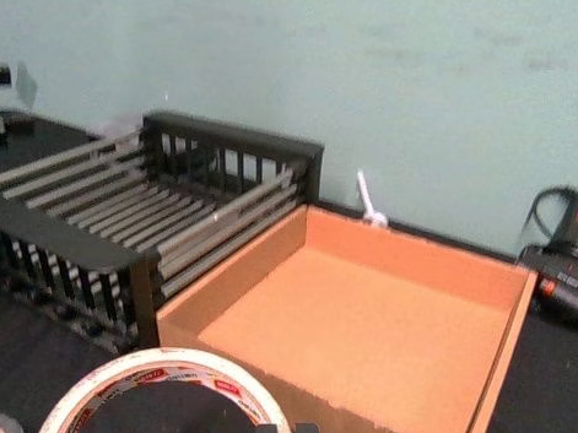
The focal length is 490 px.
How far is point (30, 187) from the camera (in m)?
0.425
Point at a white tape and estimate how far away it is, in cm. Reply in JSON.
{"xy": [161, 364], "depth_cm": 19.2}
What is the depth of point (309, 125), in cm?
53.4
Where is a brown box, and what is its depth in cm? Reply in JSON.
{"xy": [379, 334], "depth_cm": 36.0}
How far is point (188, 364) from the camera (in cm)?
19.2
